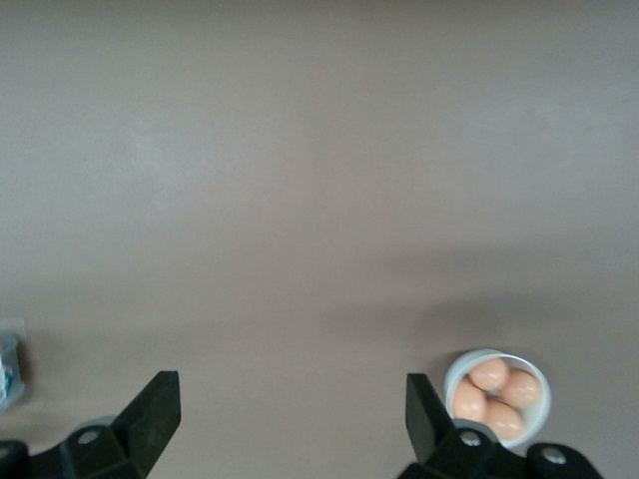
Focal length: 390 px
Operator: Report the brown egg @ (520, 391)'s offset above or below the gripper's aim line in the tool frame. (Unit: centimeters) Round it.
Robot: down 14
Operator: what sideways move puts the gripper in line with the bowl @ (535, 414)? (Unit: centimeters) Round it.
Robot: right 26
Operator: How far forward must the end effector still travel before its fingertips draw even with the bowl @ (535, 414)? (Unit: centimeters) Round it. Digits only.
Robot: 26
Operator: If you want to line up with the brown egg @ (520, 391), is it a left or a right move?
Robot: right
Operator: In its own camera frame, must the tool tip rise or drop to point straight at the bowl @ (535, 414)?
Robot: down
